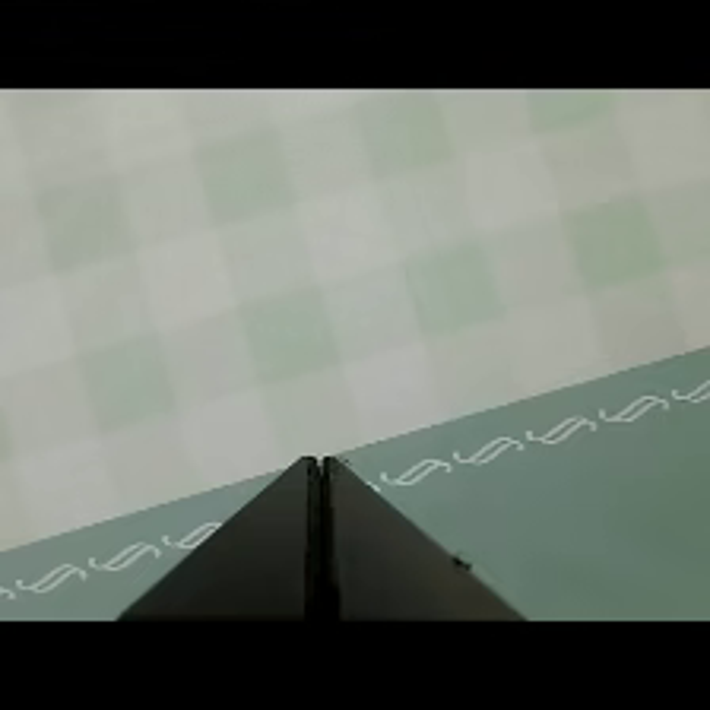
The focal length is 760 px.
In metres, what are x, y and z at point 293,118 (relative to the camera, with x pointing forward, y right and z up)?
(0.356, -0.018, 0.116)

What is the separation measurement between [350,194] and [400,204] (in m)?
0.02

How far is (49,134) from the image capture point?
0.35 metres

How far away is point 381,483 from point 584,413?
0.326 ft

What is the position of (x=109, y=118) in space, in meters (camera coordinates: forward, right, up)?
(0.355, -0.103, 0.116)

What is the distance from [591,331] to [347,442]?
0.12 meters

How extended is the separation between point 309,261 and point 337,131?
0.06 metres

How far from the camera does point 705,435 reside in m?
0.35

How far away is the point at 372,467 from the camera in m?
0.35

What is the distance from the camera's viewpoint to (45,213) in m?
0.35

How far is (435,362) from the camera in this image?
0.35 meters

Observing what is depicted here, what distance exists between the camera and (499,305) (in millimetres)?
354

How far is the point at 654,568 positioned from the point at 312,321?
19.4cm

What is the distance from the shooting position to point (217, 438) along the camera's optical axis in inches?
13.83

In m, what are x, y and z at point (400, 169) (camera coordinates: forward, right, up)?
(0.355, 0.033, 0.093)

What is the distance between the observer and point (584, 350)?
0.35m

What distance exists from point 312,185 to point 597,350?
153 mm

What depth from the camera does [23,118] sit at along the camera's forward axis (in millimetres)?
355
